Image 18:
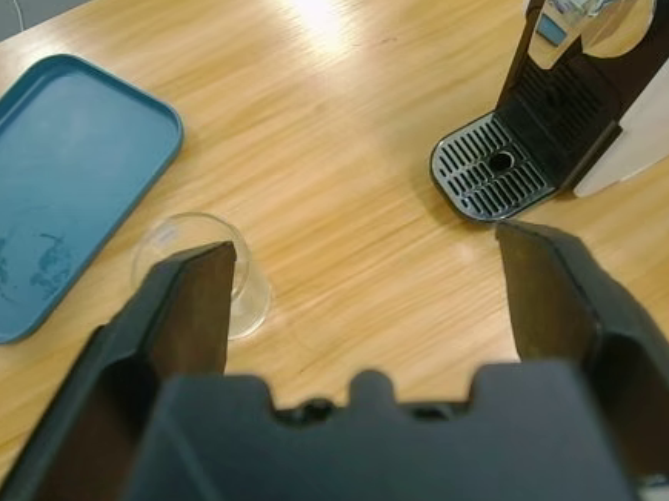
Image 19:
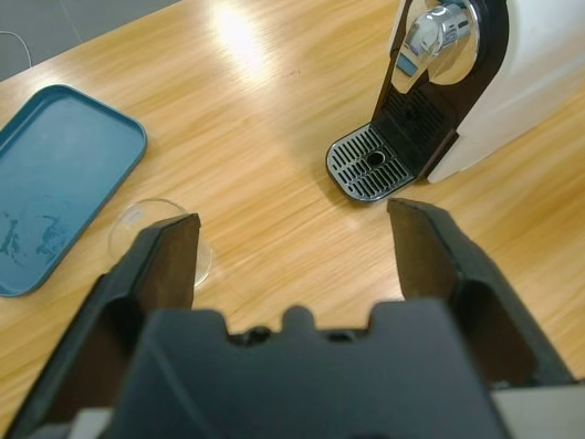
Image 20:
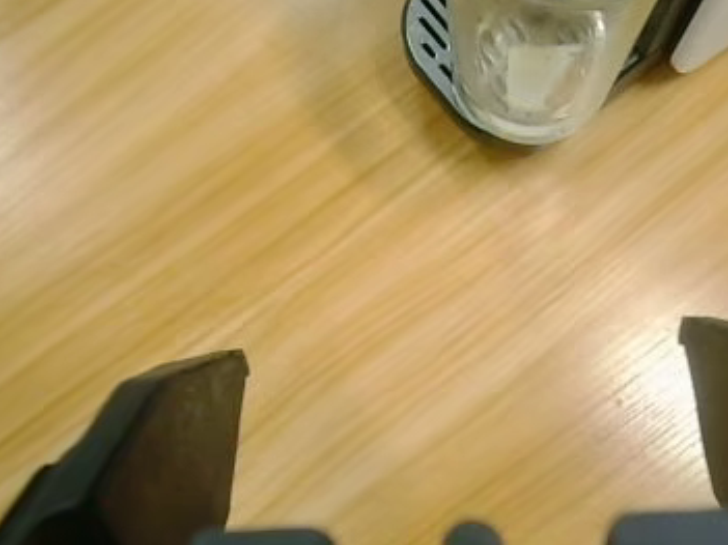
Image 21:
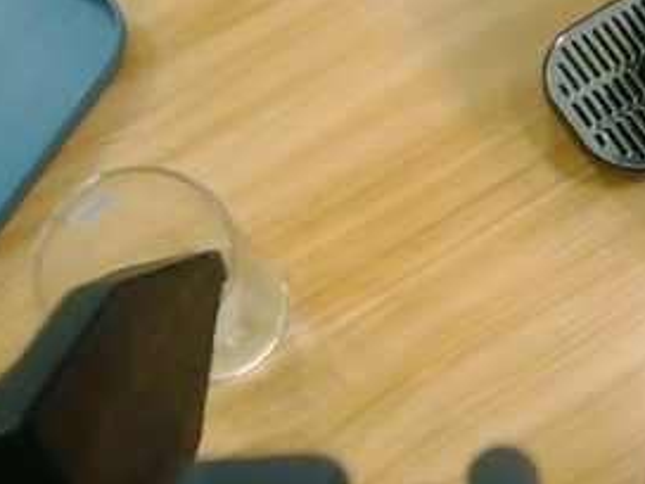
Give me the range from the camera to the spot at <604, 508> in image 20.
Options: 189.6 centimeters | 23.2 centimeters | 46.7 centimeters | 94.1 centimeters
23.2 centimeters
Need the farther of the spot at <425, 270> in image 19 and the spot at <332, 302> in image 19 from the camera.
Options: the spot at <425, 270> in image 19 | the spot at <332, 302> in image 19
the spot at <332, 302> in image 19
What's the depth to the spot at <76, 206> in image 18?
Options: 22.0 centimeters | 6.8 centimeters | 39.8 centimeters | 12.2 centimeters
39.8 centimeters
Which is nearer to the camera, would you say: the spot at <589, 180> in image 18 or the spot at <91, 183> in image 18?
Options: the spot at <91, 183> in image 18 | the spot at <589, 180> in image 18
the spot at <589, 180> in image 18
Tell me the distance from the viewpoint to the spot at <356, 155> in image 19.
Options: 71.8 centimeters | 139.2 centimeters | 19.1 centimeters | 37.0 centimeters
37.0 centimeters
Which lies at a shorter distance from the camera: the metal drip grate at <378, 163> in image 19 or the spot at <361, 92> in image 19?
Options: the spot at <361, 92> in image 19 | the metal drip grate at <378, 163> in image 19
the metal drip grate at <378, 163> in image 19
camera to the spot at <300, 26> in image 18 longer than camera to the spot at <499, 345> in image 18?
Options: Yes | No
Yes
